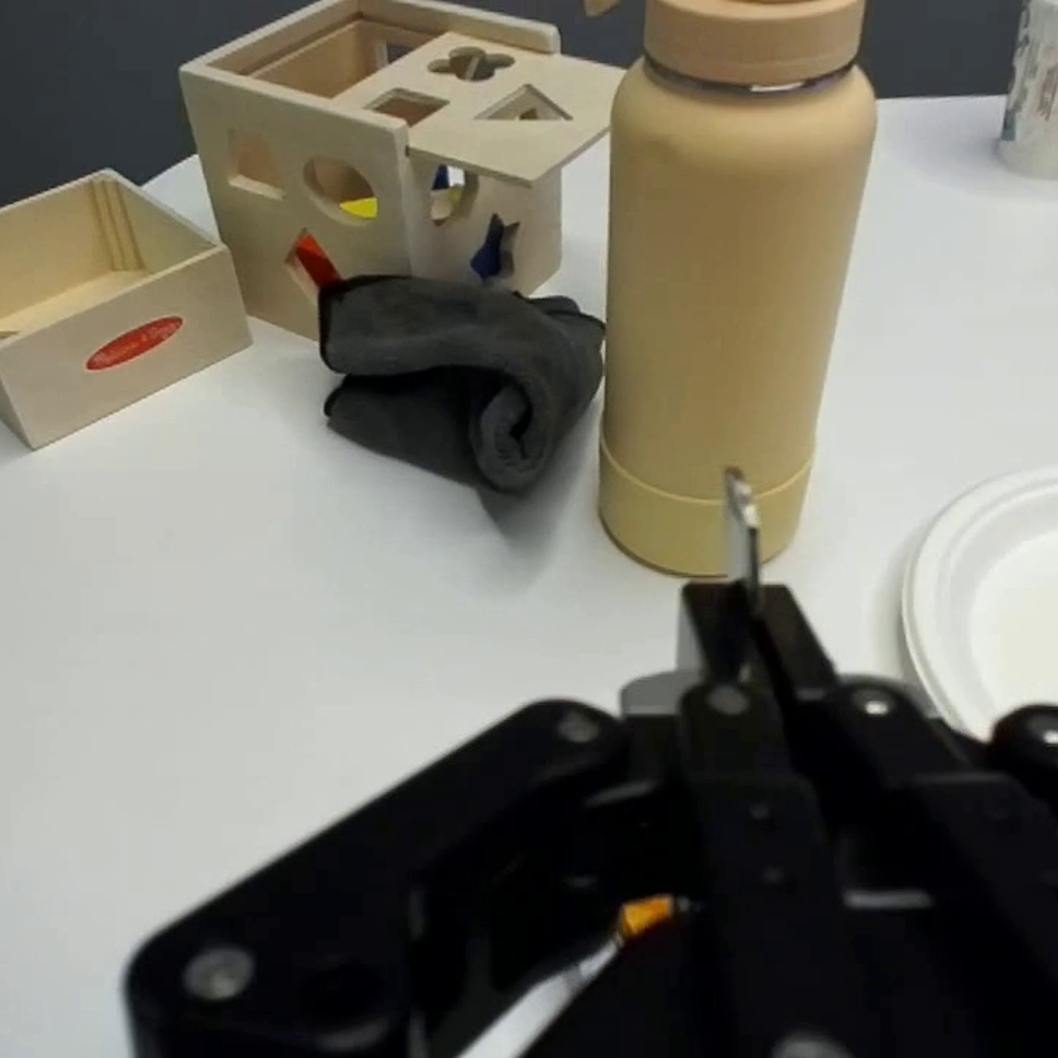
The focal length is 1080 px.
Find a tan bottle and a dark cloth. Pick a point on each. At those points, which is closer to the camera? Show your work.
Tan bottle: pixel (745, 93), depth ≈ 33.5 cm
Dark cloth: pixel (472, 369), depth ≈ 49.5 cm
Comparison: 33.5 < 49.5
Closer: tan bottle
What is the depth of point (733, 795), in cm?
10.1
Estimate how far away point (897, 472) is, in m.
0.53
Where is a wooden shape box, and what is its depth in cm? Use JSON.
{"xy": [387, 93], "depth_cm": 53.8}
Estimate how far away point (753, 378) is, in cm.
39.8
